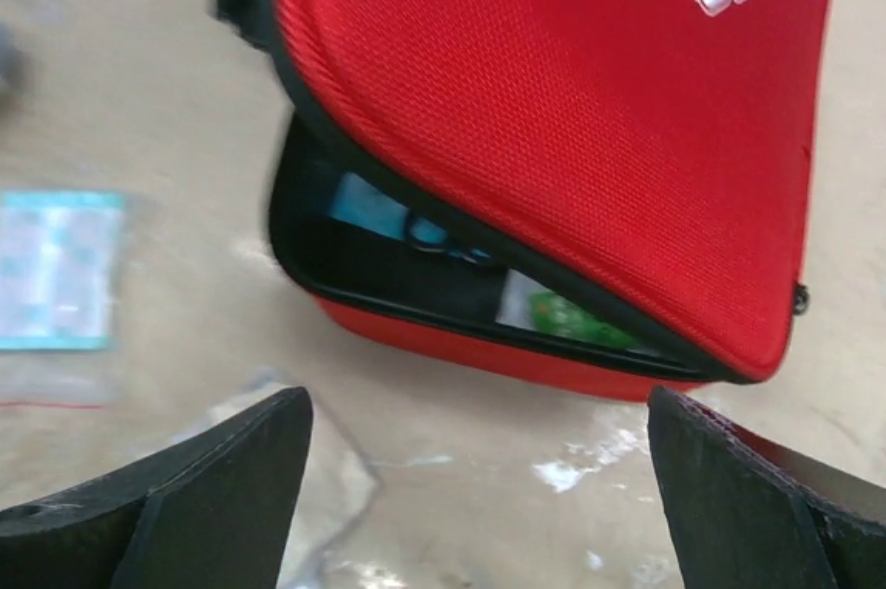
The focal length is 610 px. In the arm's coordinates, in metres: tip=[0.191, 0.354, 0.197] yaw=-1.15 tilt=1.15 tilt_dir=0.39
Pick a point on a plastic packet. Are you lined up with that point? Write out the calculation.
Plastic packet: pixel (54, 247)
Going straight down, the gripper lands at: (463, 453)
Offset right in the image ~ -0.224 m
Offset up in the image ~ 0.109 m
Image right, in the arm's axes = (cos(yaw), sin(yaw)) = (cos(-1.15), sin(-1.15)) = (0.408, -0.913)
Image up, in the arm's axes = (-sin(yaw), cos(yaw)) = (0.913, 0.408)
Move = offset right * image right + offset up * image up = -0.224 * (0.408, -0.913) + 0.109 * (0.913, 0.408) = (0.008, 0.249) m
Target = tip + move = (0.191, 0.354) + (0.008, 0.249) = (0.199, 0.603) m
Distance to move = sqrt(0.008**2 + 0.249**2) = 0.249 m
Lined up (within 0.02 m)? 0.249 >= 0.02, so no
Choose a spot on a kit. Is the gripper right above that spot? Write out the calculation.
Kit: pixel (588, 151)
Going straight down, the gripper lands at: (463, 453)
Offset right in the image ~ 0.027 m
Offset up in the image ~ 0.061 m
Image right, in the arm's axes = (cos(yaw), sin(yaw)) = (cos(-1.15), sin(-1.15)) = (0.408, -0.913)
Image up, in the arm's axes = (-sin(yaw), cos(yaw)) = (0.913, 0.408)
Move = offset right * image right + offset up * image up = 0.027 * (0.408, -0.913) + 0.061 * (0.913, 0.408) = (0.067, 0.000) m
Target = tip + move = (0.191, 0.354) + (0.067, 0.000) = (0.258, 0.354) m
Distance to move = sqrt(0.067**2 + 0.000**2) = 0.067 m
Lined up (within 0.02 m)? 0.067 >= 0.02, so no
